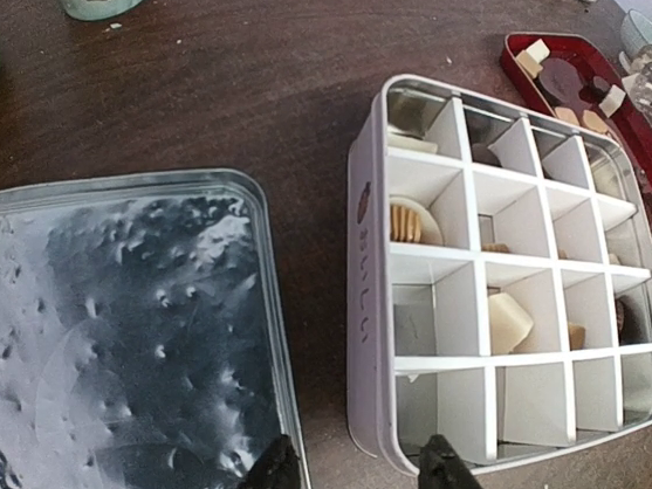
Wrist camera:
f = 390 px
nearest pick (the surface at (523,394), the surface at (478,132)): The surface at (523,394).
the surface at (478,101) distance from the surface at (478,132): 2.6cm.
estimated depth of the surface at (478,101): 19.2cm.
depth of the surface at (49,248): 17.0cm.
lens-to-surface at (524,470) distance: 18.0cm.
the surface at (49,248) to the surface at (26,315) straight line: 3.6cm.
direct distance the surface at (524,470)–the surface at (523,394): 5.5cm.
lens-to-surface at (26,315) distance: 15.6cm.
